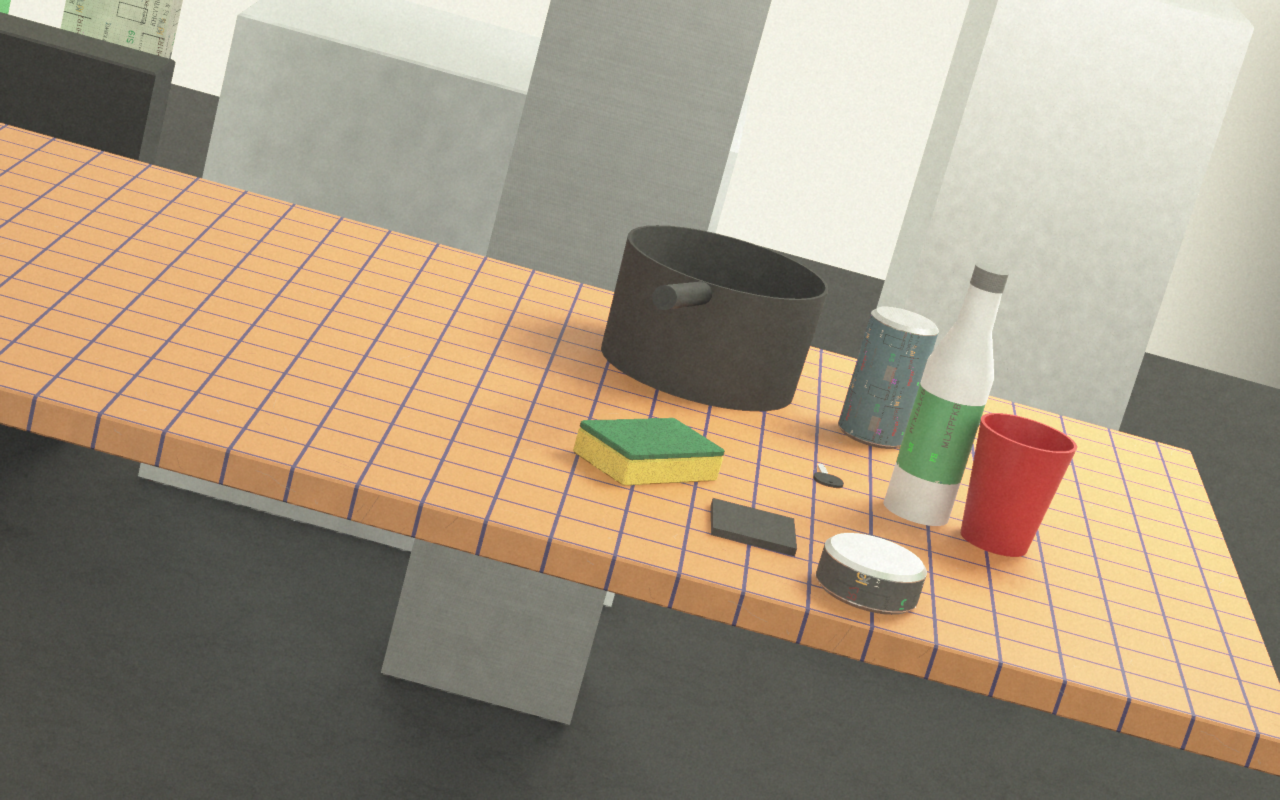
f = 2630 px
Prompt: How far apart, point to point, are the cup at column 1013, row 482 and the point at column 138, row 716?
Response: Best guess: 1.66m.

Prompt: Camera distance of the point at column 690, row 261?
Response: About 2.63m from the camera.

Prompt: What's the length of the vector from the key at column 827, row 478 to the bottle at column 948, row 408?
Response: About 0.14m, straight-line.

Prompt: Less than 1m between the lens and the bottle at column 948, row 408? Reply YES or NO.
Response: NO

Prompt: The point at column 816, row 577 — depth?
Response: I'd estimate 2.11m.

Prompt: Taking depth into account, what's the distance between the point at column 777, row 364 and the pot at column 715, row 322?
Response: About 0.08m, straight-line.

